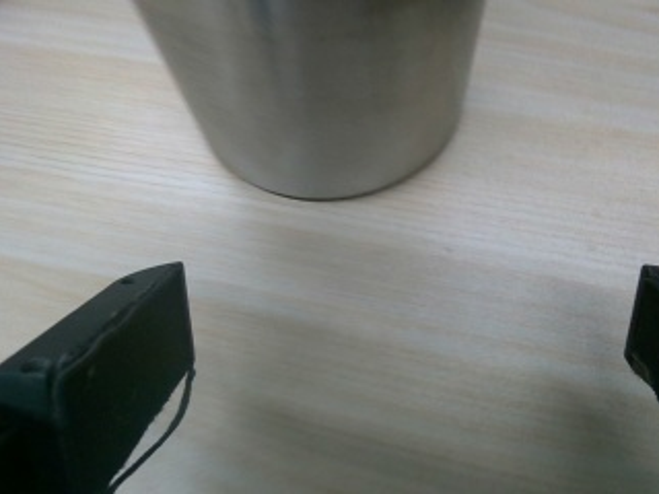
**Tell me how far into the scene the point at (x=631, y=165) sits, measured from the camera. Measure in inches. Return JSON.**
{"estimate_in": 5.1}

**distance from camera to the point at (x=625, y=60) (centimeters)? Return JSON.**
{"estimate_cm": 14.8}

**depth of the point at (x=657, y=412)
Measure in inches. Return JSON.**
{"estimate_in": 3.9}

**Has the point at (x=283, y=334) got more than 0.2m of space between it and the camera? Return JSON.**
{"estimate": false}

